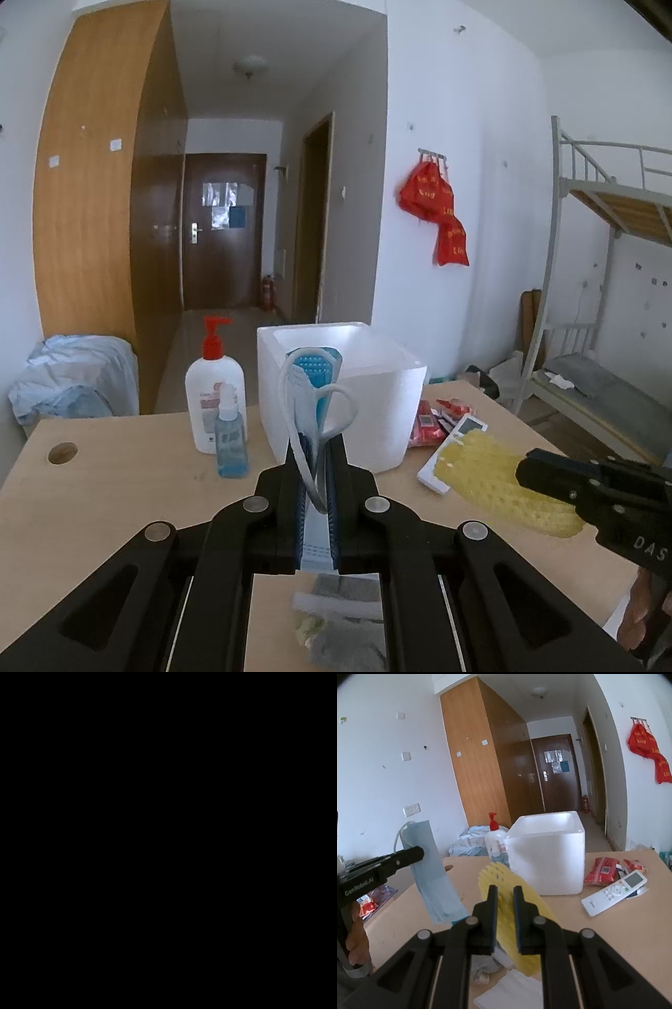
Measure the white foam box seen at (386, 408) to the wooden table seen at (115, 466), straight line.
Answer:
approximately 0.384 m
Say the depth of the white foam box seen at (386, 408).
Answer:
approximately 0.366 m
distance the surface at (108, 366) and the surface at (255, 125)
Answer:
approximately 3.533 m
Work out how far the wooden table seen at (115, 466) is from the camera's viewpoint.
Answer:
approximately 0.345 m
